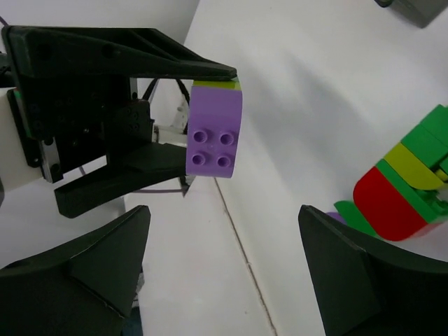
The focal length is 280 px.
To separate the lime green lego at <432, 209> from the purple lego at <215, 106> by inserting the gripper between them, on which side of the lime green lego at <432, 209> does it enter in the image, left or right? left
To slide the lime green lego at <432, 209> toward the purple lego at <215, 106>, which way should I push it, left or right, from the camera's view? left
